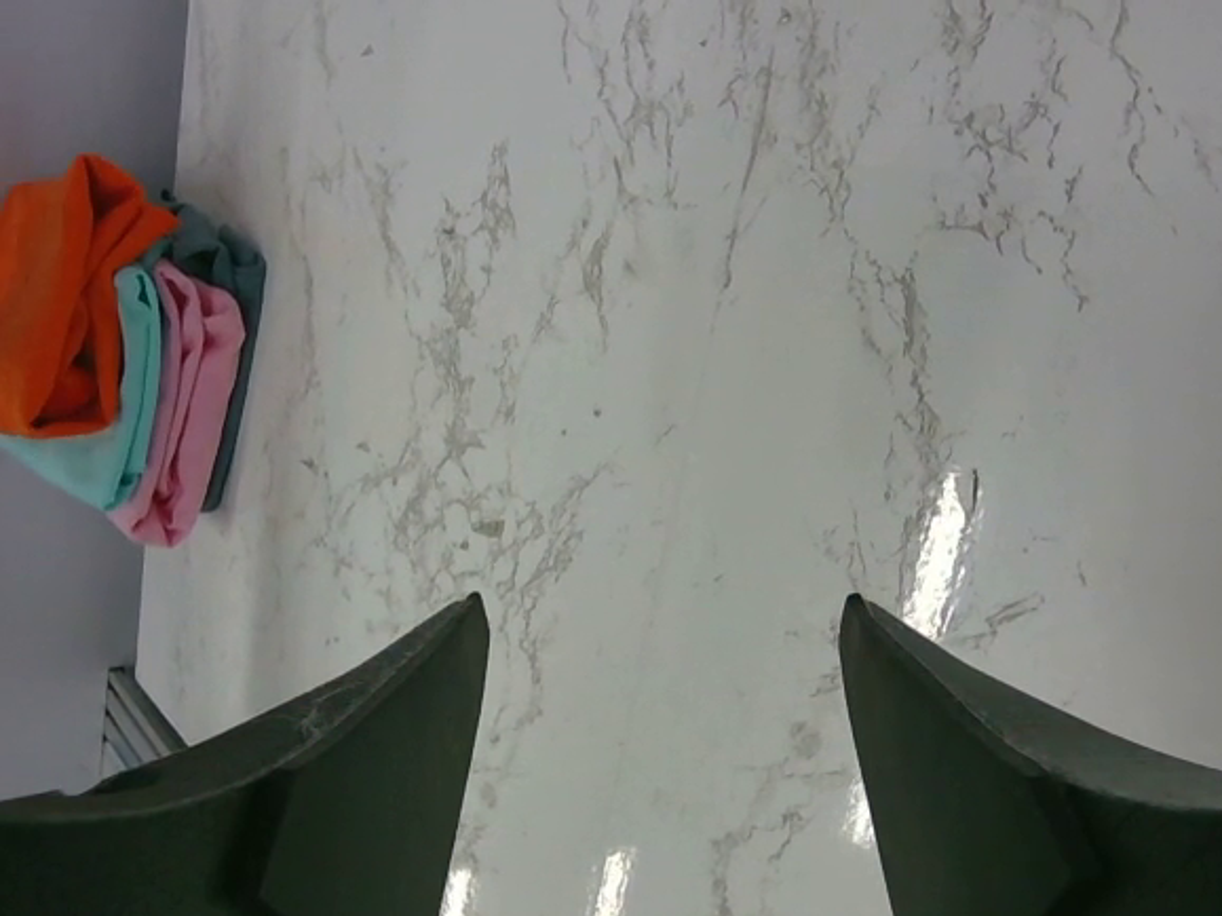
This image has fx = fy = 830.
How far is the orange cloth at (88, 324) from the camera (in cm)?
51.1
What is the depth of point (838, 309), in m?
0.282
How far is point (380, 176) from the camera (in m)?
0.468
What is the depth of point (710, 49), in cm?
31.6
